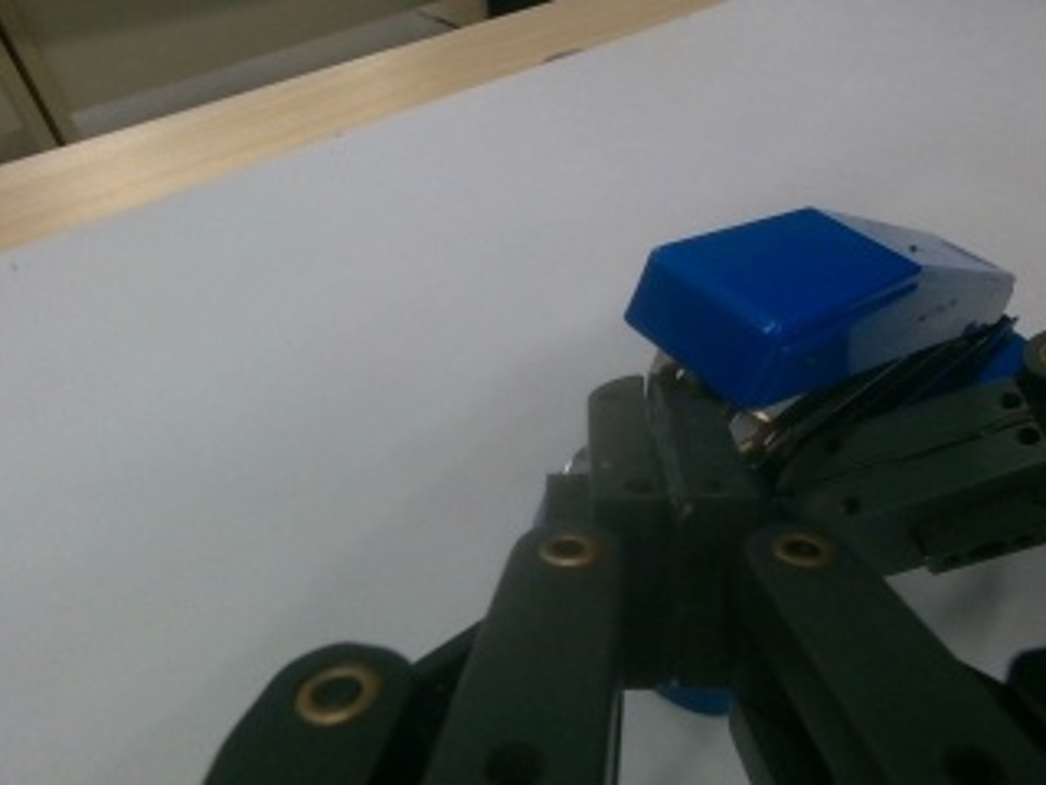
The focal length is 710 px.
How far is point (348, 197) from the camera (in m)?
0.232
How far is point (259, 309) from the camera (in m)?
0.193
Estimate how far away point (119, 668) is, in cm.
12.7
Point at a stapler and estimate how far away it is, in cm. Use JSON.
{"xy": [799, 302], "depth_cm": 8.1}
